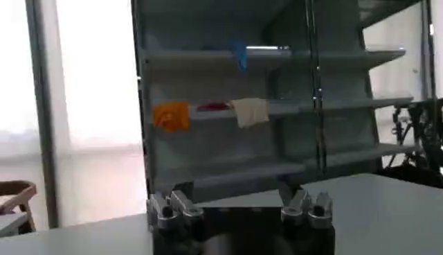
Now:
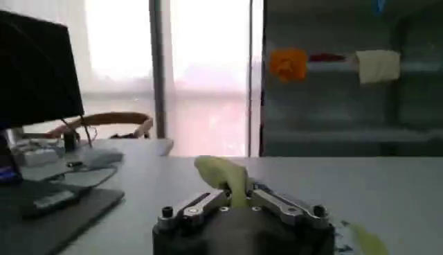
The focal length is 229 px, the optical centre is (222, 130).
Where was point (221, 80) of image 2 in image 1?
[120, 134]
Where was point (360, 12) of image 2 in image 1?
[236, 68]
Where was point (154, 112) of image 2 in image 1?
[41, 177]
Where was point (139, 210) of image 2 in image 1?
out of view
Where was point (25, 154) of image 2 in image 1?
out of view
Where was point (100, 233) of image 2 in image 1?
out of view
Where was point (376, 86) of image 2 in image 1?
[263, 126]
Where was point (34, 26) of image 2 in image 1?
out of view
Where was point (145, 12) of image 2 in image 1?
[26, 70]
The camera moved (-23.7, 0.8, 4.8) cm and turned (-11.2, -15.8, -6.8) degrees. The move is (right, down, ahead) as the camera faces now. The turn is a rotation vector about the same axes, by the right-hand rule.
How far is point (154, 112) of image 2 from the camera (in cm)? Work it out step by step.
In image 1: (41, 177)
Lens distortion: small
Corrected for the turn = (41, 177) rotated by (11.2, 15.8, 6.8) degrees = (127, 113)
Disparity in x = 127 - 154 = -27 px
Pixels from centre = 127 - 222 = -95 px
Depth = (focal length × move right - pixels from centre × move ahead) / disparity = (229 × (-23.7) - (-95) × 4.8) / (-27) = (-5427.3 - (-456)) / (-27) = -4971.3 / (-27) = 184.1 cm
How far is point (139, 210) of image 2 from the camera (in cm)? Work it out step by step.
In image 1: out of view, so can't triangulate
Estimated depth ≈ 40.1 cm
